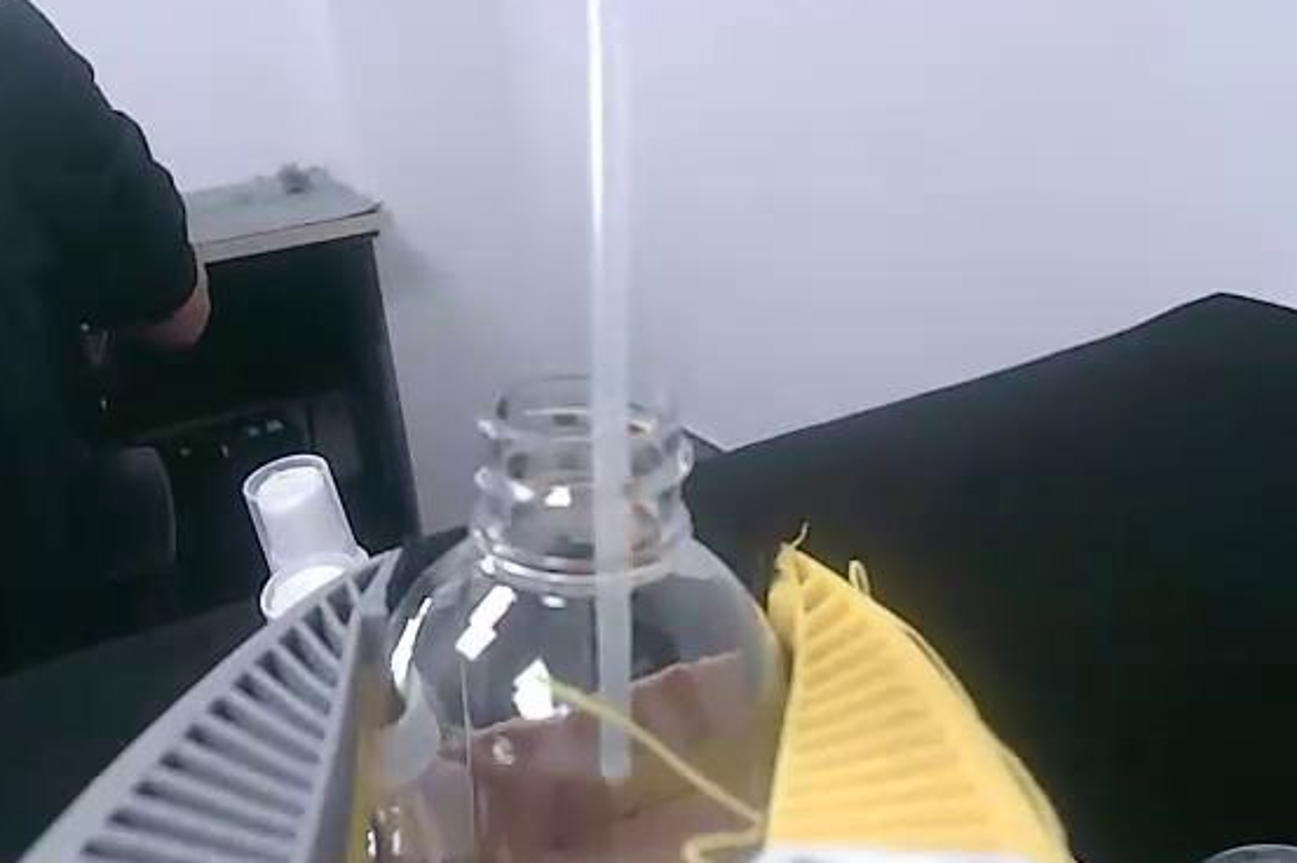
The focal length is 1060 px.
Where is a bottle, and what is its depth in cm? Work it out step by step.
Location: (526, 847)
Edges: (393, 665), (782, 688)
Apparent span = √((782 − 393)² + (688 − 665)²) = 390 px
True span ≈ 4.0 cm
Distance from the camera = focal length × true span ÷ apparent span = 1060 × 4.0 ÷ 390 = 10.9 cm
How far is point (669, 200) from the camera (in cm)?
117.6
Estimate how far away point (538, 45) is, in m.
1.343
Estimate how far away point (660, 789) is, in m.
0.102
